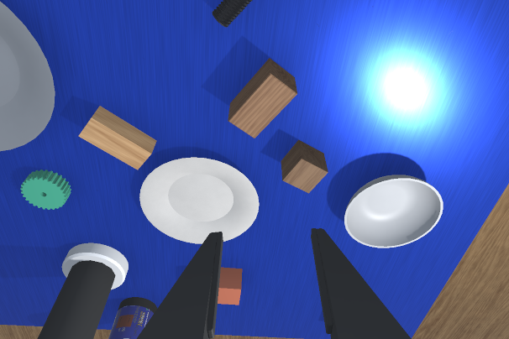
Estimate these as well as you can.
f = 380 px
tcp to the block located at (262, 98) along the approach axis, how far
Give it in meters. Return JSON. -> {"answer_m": 0.255}
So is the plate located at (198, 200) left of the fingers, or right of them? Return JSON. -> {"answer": "left"}
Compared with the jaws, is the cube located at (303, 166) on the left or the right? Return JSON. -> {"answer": "right"}
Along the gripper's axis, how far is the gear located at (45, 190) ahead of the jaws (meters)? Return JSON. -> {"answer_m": 0.286}
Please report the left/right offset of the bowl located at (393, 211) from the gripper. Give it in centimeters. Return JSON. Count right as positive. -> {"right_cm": 17.9}
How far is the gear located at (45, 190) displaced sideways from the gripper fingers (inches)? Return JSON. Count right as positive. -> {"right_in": -10.5}
